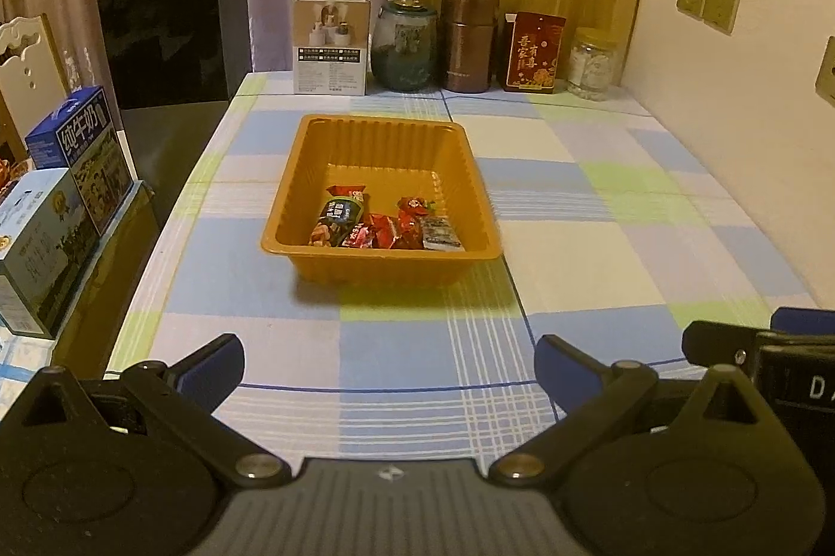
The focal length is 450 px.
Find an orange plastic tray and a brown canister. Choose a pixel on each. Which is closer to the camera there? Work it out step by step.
Orange plastic tray: pixel (400, 157), depth: about 59.7 cm
Brown canister: pixel (469, 12), depth: about 73.6 cm
Depths: 59.7 < 73.6
Closer to the camera: orange plastic tray
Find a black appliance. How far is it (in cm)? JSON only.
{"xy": [174, 9], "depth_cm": 81.1}
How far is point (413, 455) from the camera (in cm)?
30.2
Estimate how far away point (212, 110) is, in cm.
97.9
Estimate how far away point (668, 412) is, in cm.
7.8
